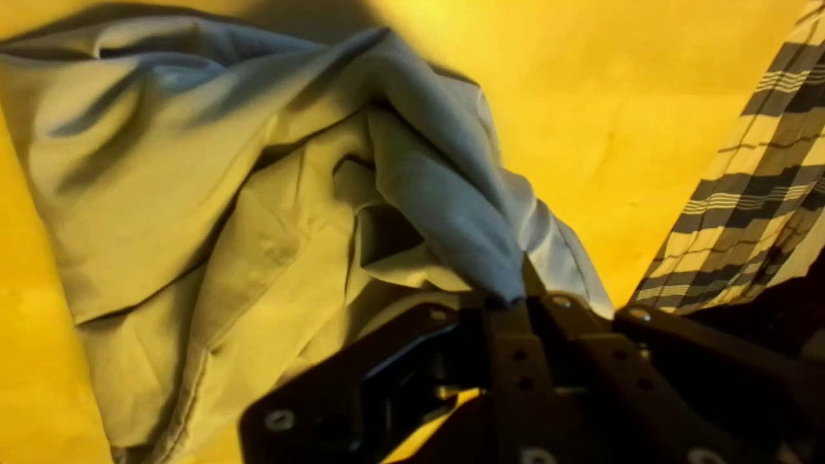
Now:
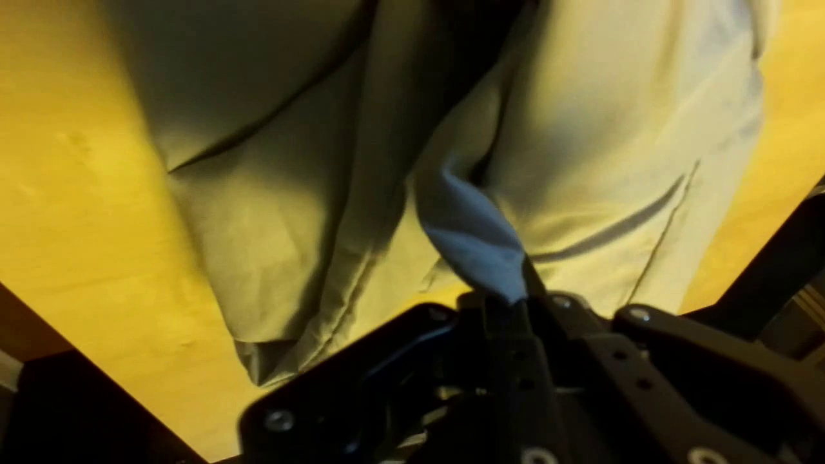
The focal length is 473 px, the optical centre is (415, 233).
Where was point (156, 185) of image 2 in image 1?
[68, 323]
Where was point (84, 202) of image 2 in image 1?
[9, 333]
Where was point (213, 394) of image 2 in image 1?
out of view
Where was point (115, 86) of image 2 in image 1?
[48, 266]
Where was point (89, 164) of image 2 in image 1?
[20, 310]
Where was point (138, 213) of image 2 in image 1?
[50, 341]
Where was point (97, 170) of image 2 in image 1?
[25, 313]
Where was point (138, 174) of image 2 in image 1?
[55, 316]
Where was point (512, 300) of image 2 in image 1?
on the gripper
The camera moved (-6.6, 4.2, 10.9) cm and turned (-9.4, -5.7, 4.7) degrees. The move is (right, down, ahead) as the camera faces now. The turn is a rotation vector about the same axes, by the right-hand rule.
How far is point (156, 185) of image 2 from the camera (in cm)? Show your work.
Match in image 1: (68, 323)
Lens distortion: small
Corrected for the turn = (68, 323) rotated by (9.4, 5.7, -4.7) degrees = (146, 265)
Disparity in y = 265 - 185 = 80 px
Pixels from centre = 265 - 233 = 32 px
Depth = (focal length × move down - pixels from centre × move ahead) / disparity = (473 × 4.2 - 32 × 10.9) / 80 = (1986.6 - 348.8) / 80 = 1637.8 / 80 = 20.5 cm
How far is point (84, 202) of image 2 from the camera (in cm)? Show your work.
Match in image 1: (9, 333)
Lens distortion: small
Corrected for the turn = (9, 333) rotated by (9.4, 5.7, -4.7) degrees = (98, 277)
Disparity in y = 277 - 202 = 75 px
Pixels from centre = 277 - 233 = 44 px
Depth = (focal length × move down - pixels from centre × move ahead) / disparity = (473 × 4.2 - 44 × 10.9) / 75 = (1986.6 - 479.6) / 75 = 1507 / 75 = 20.1 cm
